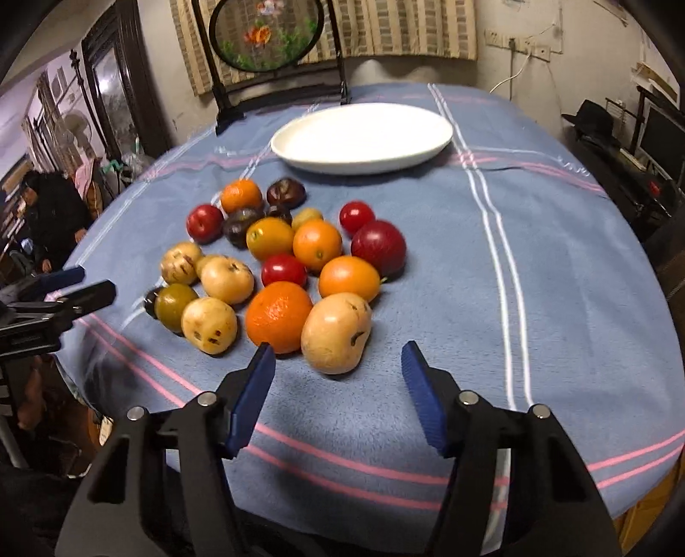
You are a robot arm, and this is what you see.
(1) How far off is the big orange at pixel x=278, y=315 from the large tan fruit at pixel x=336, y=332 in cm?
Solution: 3.8 cm
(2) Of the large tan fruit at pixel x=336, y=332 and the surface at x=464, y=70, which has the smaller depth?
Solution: the large tan fruit at pixel x=336, y=332
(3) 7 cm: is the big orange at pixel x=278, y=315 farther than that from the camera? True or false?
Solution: true
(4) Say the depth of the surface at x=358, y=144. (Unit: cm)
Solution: 34.3 cm
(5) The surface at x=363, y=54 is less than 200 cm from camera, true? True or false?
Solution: true
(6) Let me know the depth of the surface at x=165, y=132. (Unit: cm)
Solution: 128.2 cm
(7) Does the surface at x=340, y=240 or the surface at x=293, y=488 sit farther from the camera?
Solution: the surface at x=340, y=240
